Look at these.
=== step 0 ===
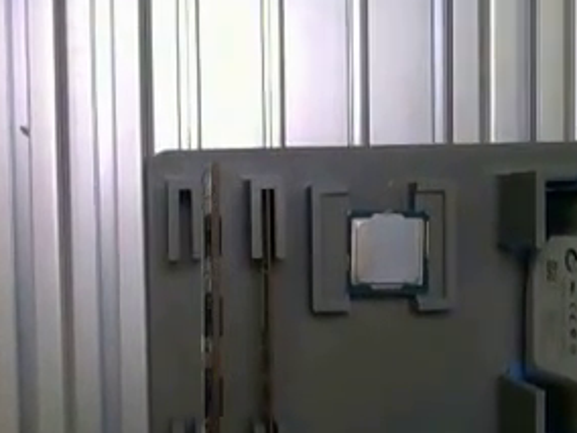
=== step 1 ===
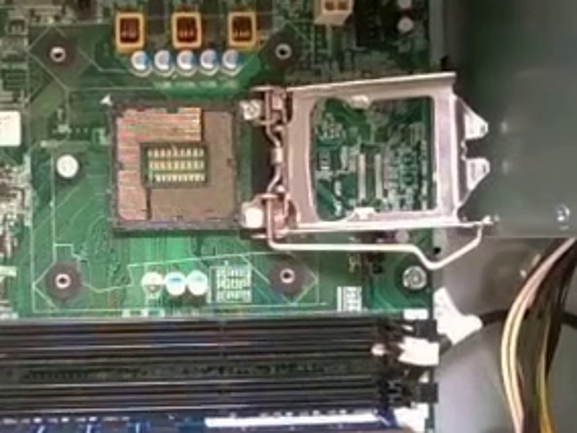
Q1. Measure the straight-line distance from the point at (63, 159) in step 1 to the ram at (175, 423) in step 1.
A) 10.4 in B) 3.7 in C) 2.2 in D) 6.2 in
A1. B

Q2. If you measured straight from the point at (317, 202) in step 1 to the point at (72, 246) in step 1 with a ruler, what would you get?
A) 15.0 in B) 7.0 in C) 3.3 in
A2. C

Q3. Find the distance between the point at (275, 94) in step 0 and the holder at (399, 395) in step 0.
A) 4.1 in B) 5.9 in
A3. B

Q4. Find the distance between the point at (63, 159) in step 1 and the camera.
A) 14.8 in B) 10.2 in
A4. B

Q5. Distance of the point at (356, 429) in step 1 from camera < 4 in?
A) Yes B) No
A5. B

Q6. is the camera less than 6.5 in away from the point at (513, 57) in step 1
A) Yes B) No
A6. B

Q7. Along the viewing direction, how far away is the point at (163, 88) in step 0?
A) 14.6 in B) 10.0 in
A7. A

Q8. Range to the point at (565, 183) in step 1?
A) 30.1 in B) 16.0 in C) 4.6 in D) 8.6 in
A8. D

